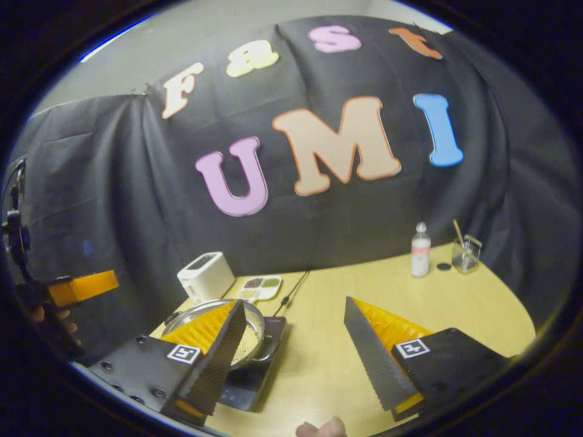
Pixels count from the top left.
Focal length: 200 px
real distance the point at (181, 179) to the point at (388, 144) (cm):
79
the point at (260, 249) z distance from camera (cm):
75
distance the point at (260, 249) to the point at (274, 337) (cm):
43
the point at (181, 179) camera range (cm):
70
Distance (the point at (221, 133), the point at (387, 94)) (cm):
61
